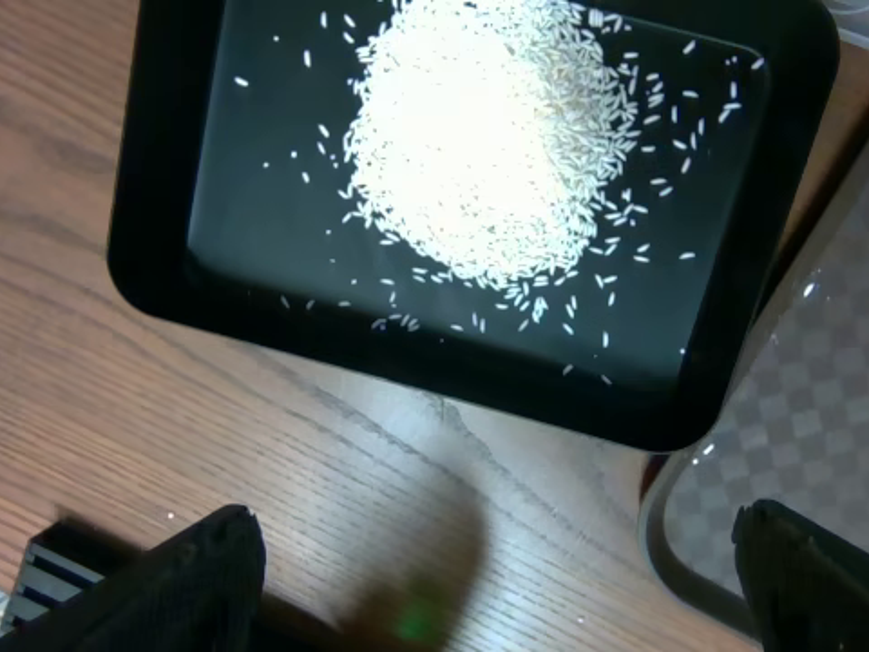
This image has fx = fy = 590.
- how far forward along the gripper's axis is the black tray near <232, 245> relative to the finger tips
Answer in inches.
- 8.0 in.
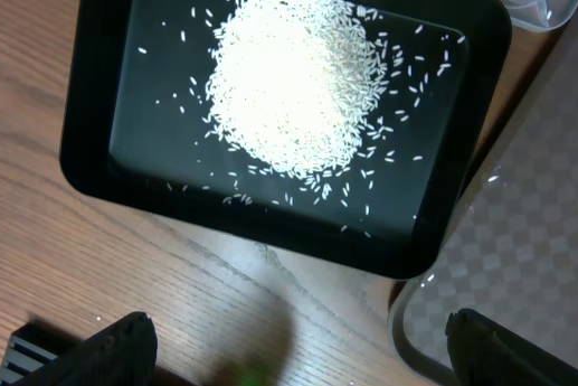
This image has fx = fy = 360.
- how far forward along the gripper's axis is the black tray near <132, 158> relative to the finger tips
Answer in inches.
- 8.0 in.
